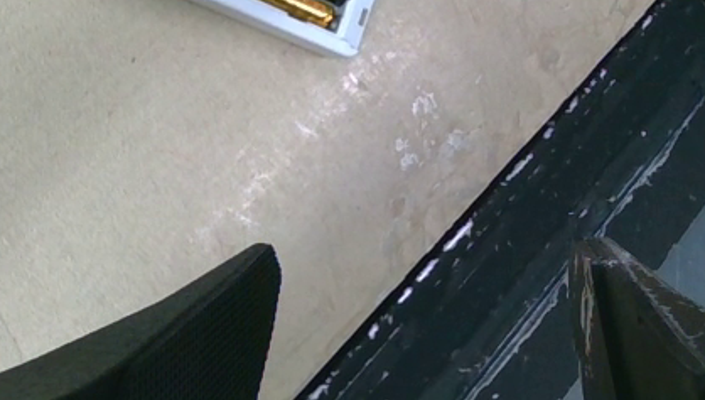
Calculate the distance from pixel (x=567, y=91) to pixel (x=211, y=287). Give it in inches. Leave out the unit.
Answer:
10.9
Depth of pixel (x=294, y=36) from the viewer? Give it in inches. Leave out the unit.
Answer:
10.6
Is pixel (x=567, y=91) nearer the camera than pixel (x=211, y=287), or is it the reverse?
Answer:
pixel (x=211, y=287)
